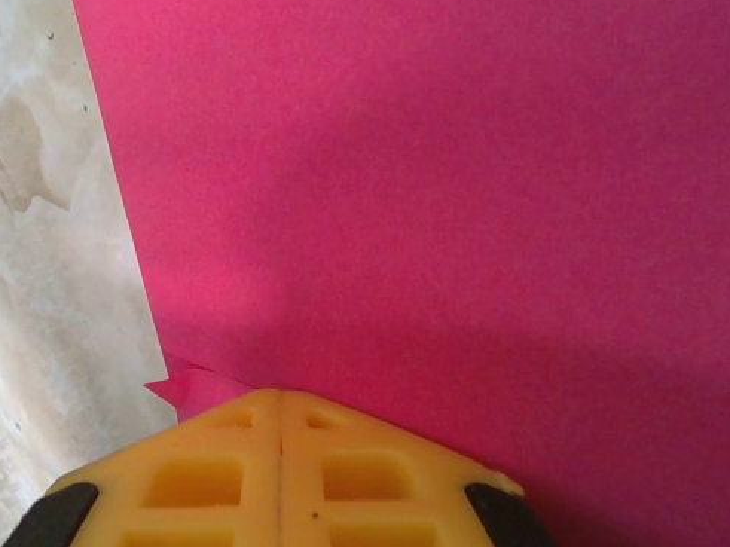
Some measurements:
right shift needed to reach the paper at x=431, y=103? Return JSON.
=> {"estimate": true}
